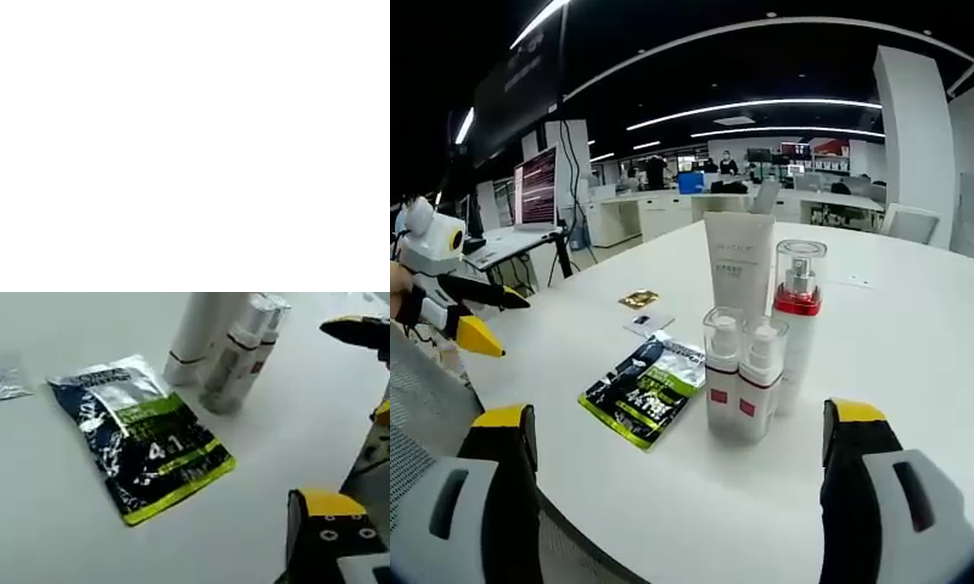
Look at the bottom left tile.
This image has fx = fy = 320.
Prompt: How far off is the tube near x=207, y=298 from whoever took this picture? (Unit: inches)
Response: 10.7

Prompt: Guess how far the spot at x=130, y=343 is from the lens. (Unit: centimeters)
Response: 36.7

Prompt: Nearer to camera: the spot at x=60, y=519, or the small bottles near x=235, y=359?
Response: spot at x=60, y=519

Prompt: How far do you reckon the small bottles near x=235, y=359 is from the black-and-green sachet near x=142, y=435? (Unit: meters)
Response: 0.109

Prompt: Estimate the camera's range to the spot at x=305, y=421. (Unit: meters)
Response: 0.397

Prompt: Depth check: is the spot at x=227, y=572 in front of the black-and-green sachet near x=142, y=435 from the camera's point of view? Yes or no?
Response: yes

